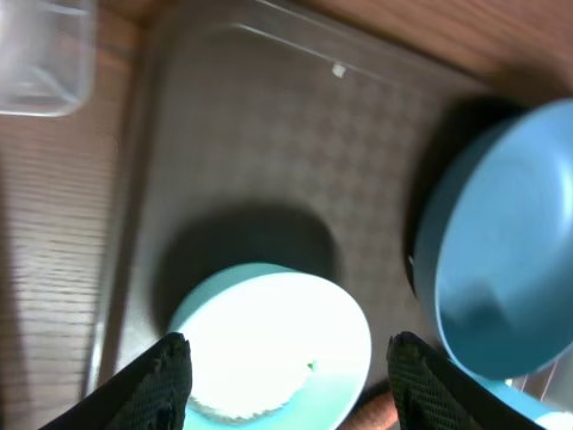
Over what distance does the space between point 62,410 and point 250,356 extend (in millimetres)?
107

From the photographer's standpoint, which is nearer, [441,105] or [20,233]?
[20,233]

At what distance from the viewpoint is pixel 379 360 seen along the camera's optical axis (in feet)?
0.958

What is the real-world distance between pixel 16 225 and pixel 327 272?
0.575ft

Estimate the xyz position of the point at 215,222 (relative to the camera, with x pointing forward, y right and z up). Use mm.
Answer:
(218, -40, -4)

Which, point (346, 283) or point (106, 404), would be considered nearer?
point (106, 404)

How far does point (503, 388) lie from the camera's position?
276 mm

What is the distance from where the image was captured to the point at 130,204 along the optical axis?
19.8 cm

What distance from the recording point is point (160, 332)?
0.724 feet

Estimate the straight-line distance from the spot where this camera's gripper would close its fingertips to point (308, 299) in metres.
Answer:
0.128

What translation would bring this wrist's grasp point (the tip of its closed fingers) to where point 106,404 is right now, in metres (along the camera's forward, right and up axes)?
(-0.035, -0.027, 0.004)

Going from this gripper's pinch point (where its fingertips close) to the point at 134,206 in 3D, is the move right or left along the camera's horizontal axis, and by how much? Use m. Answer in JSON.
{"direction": "left", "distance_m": 0.077}

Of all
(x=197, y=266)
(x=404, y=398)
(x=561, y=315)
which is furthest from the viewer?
(x=561, y=315)

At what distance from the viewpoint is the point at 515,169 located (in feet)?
0.972

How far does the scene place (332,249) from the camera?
9.93 inches

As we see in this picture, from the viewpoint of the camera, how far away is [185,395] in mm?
92

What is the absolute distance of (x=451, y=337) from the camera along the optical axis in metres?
0.291

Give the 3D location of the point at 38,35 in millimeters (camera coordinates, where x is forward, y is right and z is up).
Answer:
(164, -106, 77)

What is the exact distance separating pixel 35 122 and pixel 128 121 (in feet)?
0.131

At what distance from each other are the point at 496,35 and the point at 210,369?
0.290m

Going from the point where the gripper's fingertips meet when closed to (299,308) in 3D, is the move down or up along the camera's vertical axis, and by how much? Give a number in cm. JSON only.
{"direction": "down", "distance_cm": 2.3}

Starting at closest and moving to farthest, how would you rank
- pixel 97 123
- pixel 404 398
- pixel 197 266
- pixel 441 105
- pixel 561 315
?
pixel 404 398
pixel 97 123
pixel 197 266
pixel 441 105
pixel 561 315

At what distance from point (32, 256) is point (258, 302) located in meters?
0.119

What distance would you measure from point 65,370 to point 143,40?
17.8 centimetres

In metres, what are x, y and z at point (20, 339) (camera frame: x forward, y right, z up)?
(0.196, -0.136, -0.064)

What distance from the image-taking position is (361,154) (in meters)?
0.244

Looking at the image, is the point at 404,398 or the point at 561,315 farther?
the point at 561,315
